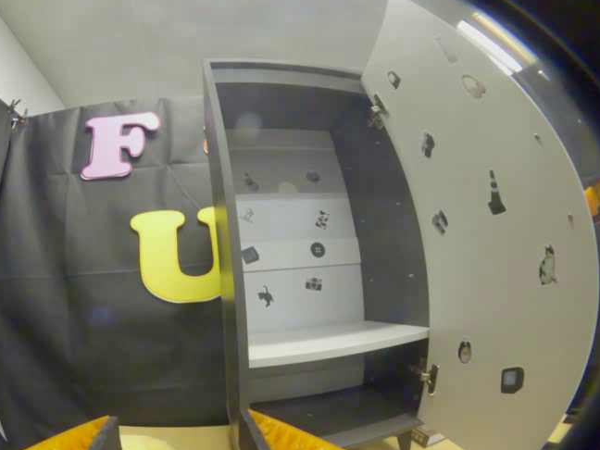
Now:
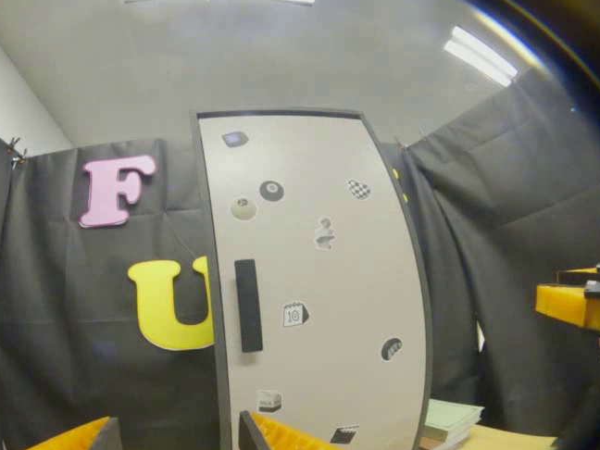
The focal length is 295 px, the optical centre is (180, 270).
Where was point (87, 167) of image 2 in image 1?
[90, 123]
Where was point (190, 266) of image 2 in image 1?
[194, 216]
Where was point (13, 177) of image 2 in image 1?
[13, 135]
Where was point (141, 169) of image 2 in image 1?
[144, 125]
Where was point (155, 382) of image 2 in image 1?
[157, 338]
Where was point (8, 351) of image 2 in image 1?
[4, 308]
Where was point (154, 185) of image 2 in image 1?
[157, 140]
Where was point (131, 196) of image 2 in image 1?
[135, 150]
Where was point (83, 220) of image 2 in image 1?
[85, 173]
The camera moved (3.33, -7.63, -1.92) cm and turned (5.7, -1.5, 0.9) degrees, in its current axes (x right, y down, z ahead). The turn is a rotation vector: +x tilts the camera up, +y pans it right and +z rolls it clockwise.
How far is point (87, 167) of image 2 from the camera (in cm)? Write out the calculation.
In image 1: (90, 123)
Lens distortion: too large to triangulate
Depth ≈ 109.5 cm
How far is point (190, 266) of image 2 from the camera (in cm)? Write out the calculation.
In image 1: (194, 216)
Lens distortion: too large to triangulate
Depth ≈ 91.2 cm
